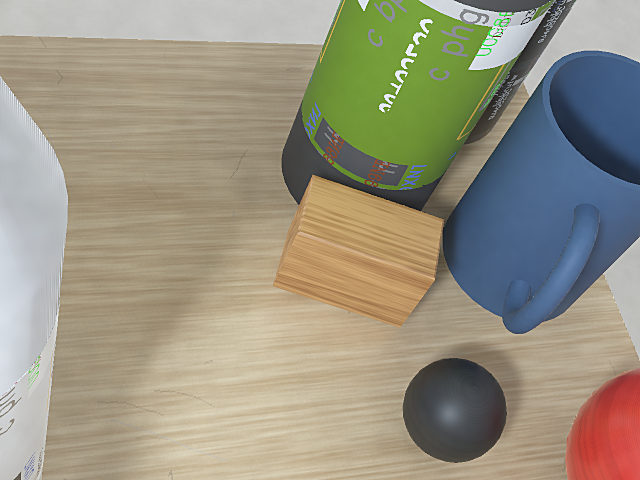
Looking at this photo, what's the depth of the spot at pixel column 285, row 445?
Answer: 39.2 centimeters
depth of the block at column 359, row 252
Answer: 39.8 centimeters
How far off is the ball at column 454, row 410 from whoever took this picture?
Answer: 37.7 centimeters
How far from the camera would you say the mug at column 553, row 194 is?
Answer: 38.9 centimeters
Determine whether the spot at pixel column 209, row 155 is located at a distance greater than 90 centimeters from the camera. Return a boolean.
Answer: false
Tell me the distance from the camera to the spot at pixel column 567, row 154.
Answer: 37.4 centimeters
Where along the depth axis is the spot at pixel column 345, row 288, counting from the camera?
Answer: 42.0 centimeters
